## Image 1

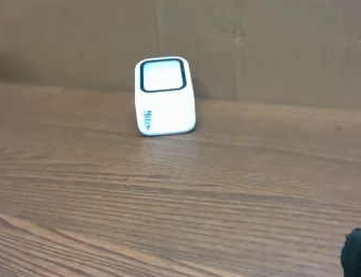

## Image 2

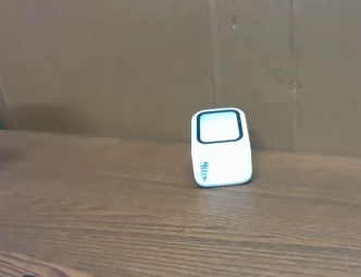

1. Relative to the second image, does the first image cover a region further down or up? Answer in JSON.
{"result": "down"}
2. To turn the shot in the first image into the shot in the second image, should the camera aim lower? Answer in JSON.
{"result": "no"}
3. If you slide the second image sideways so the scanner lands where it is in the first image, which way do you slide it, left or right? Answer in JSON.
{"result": "left"}
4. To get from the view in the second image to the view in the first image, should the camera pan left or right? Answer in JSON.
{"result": "right"}
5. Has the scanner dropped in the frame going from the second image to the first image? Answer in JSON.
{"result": "no"}
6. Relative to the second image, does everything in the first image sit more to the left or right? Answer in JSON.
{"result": "left"}
